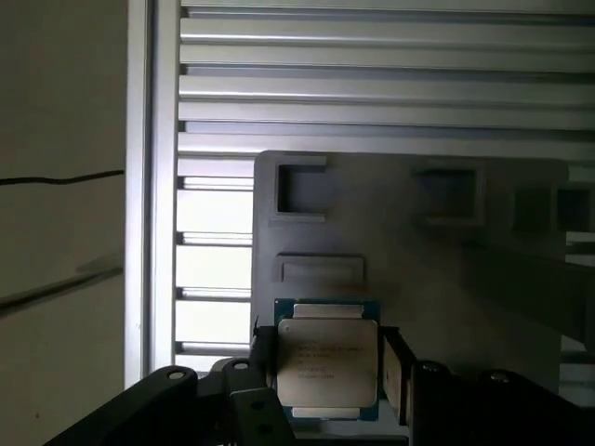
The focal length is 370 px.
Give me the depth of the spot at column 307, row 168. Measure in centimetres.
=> 23.2 cm
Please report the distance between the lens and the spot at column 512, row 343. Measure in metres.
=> 0.255 m
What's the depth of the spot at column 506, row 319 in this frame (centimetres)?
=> 25.4 cm
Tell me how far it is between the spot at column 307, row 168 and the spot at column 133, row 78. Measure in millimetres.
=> 140 mm
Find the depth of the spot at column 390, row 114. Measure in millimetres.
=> 255 mm
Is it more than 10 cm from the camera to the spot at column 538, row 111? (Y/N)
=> Y
